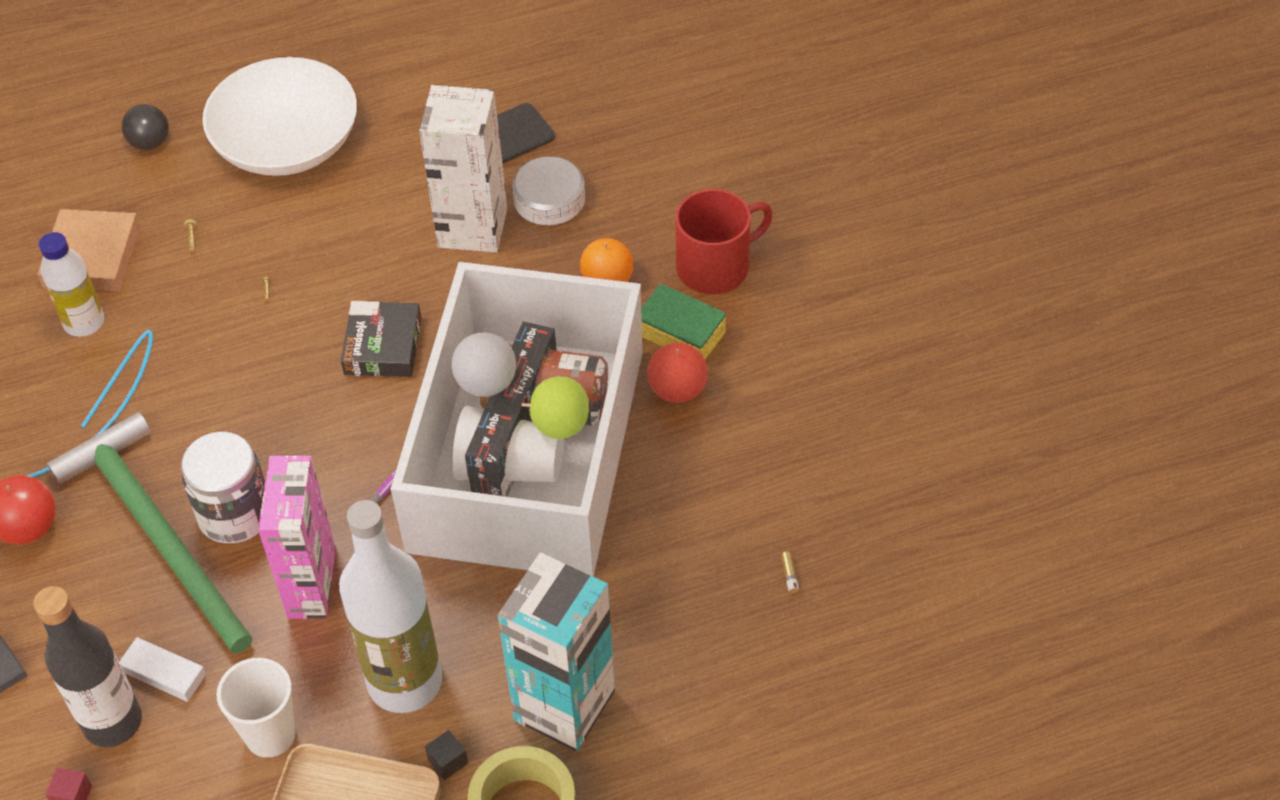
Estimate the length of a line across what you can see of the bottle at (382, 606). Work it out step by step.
Actual size ≈ 7.4 cm
Opposite edges: (347, 615), (425, 596)
Size in the image = √((425 − 347)² + (615 − 596)²) = 80 px
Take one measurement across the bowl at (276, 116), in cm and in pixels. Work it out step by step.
Actual size ≈ 18.2 cm
Opposite edges: (203, 116), (354, 116)
Size in the image = 354 − 203 = 151 px
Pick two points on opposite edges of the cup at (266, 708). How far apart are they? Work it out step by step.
Actual size ≈ 9.5 cm
Opposite edges: (235, 665), (291, 743)
Size in the image = √((291 − 235)² + (743 − 665)²) = 96 px
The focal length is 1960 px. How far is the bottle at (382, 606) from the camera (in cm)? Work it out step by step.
Depth = focal length × actual size / size in the image = 1960 × 7.4 / 80 = 181.3 cm
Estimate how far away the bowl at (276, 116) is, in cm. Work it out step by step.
Depth = focal length × actual size / size in the image = 1960 × 18.2 / 151 = 236.2 cm
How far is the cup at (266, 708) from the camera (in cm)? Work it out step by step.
Depth = focal length × actual size / size in the image = 1960 × 9.5 / 96 = 194.0 cm
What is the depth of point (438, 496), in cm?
195.1
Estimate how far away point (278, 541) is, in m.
1.888
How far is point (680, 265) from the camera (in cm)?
224.3
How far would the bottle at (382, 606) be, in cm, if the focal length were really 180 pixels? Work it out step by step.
Depth = focal length × actual size / size in the image = 180 × 7.4 / 80 = 16.6 cm
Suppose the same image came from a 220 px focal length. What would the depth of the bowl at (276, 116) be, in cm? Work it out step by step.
Depth = focal length × actual size / size in the image = 220 × 18.2 / 151 = 26.5 cm
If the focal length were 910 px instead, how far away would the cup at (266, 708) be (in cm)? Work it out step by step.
Depth = focal length × actual size / size in the image = 910 × 9.5 / 96 = 90.1 cm
